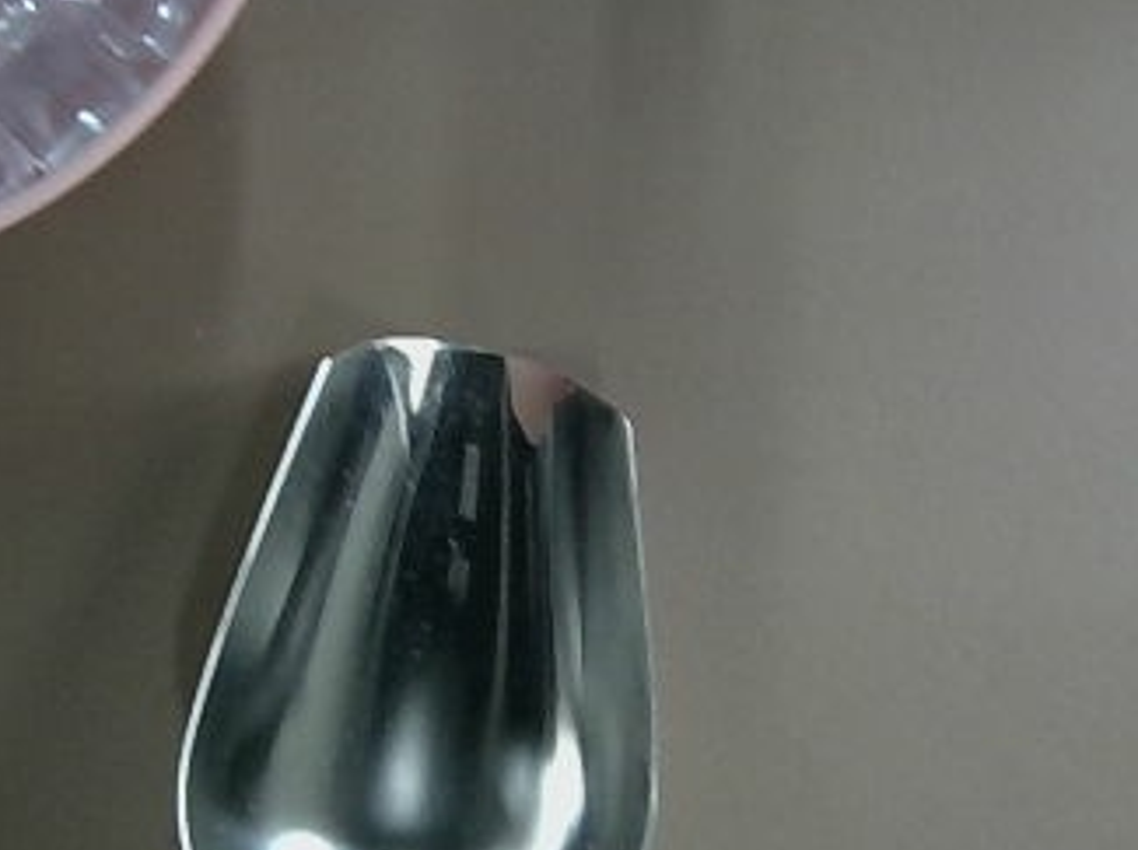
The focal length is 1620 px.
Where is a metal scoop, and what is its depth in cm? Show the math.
Pixel: (418, 757)
Opposite edges: (180, 818), (649, 818)
Size in the image = 649 - 180 = 469 px
Physical size: about 10.0 cm
Depth = focal length * physical size / size in the image = 1620 * 10.0 / 469 = 34.5 cm
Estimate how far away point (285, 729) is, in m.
0.330
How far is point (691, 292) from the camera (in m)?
0.382
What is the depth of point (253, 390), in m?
0.364
